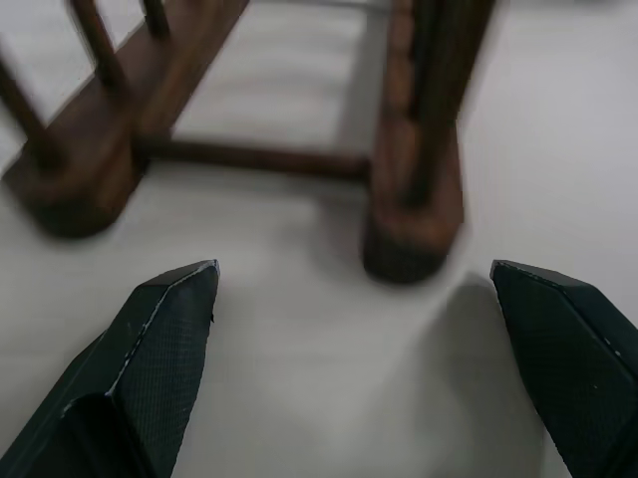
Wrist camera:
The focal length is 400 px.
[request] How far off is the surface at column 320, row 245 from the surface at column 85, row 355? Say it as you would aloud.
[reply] Seven centimetres
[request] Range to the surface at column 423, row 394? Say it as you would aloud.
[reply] Nine centimetres
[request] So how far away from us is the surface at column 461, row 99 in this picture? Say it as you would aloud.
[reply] Seven centimetres
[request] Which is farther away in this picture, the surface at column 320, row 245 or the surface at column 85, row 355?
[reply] The surface at column 320, row 245
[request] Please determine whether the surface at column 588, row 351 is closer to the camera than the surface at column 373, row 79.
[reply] Yes
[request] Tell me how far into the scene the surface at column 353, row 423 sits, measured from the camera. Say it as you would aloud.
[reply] Nine centimetres
